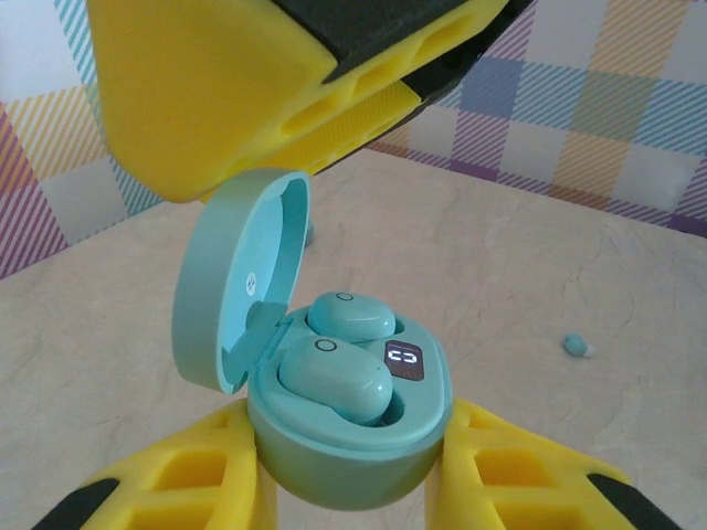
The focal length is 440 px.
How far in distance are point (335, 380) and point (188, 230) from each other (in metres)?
0.529

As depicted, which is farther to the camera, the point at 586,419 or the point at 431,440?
the point at 586,419

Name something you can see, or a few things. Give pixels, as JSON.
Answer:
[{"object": "lid", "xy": [238, 276]}]

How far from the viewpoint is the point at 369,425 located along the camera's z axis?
0.247ft

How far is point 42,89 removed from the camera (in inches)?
18.56

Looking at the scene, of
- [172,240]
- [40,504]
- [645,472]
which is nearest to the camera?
[40,504]

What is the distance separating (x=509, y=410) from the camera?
349 millimetres

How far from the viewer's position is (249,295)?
0.102m

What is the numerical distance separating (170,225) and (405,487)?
559 mm

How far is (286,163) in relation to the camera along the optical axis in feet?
0.361

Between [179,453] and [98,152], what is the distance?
1.913 feet

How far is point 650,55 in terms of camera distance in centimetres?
56.4

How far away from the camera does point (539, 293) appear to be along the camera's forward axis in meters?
0.467

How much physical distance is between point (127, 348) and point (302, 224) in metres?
0.355

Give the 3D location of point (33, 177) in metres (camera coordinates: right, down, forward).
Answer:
(-0.358, -0.102, 0.489)

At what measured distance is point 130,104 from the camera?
0.195 feet

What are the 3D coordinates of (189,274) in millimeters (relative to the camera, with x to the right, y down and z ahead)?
(-23, 1, 62)

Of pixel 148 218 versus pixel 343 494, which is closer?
pixel 343 494
